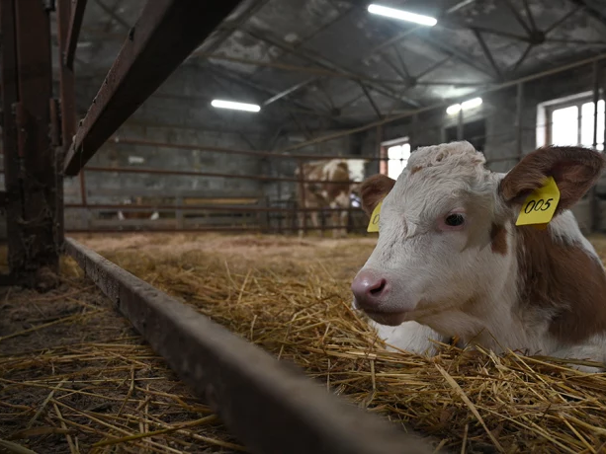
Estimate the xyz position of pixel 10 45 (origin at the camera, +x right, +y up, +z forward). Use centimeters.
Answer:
(-170, 106, 255)

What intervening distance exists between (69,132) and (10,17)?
82cm

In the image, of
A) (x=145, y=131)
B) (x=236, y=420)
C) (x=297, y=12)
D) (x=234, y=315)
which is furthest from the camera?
(x=145, y=131)

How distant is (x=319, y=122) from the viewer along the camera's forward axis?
18.8 meters

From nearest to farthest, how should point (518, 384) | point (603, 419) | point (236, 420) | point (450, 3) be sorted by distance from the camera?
point (236, 420) → point (603, 419) → point (518, 384) → point (450, 3)

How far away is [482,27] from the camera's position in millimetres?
9621

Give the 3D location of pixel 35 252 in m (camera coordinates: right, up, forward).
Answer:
(-1.58, -0.15, 2.58)

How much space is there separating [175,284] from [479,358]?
1.91 metres

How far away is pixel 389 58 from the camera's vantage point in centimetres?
1206

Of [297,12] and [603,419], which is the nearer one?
[603,419]

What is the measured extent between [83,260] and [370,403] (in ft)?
5.40

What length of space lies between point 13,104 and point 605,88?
39.2 ft

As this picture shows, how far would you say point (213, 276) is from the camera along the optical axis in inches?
120

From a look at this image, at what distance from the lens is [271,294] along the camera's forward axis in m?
2.48

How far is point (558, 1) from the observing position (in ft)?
27.3

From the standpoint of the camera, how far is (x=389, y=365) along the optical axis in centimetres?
149

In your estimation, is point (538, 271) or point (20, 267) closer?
point (538, 271)

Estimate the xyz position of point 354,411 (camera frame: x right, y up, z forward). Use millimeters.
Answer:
(52, -188, 436)

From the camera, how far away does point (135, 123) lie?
52.4 ft

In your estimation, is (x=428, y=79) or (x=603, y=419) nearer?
(x=603, y=419)

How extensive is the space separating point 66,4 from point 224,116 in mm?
16143

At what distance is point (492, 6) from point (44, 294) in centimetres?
963

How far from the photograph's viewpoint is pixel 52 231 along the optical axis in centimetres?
265
